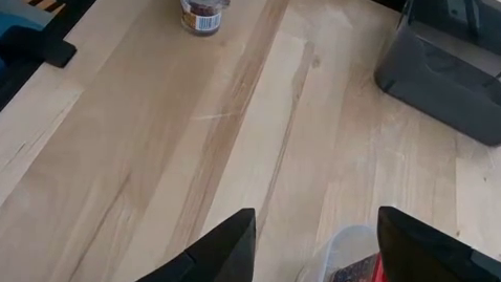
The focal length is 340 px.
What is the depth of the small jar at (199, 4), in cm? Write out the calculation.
Physical span ≈ 4.1 cm
Edge pixels: (181, 4), (222, 4)
Span in pixels = 222 - 181 = 41 px
Depth = focal length · physical span / span in pixels = 340 · 4.1 / 41 = 34.0 cm
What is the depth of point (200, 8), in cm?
33.0
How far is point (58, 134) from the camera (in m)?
0.276
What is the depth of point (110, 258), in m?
0.246
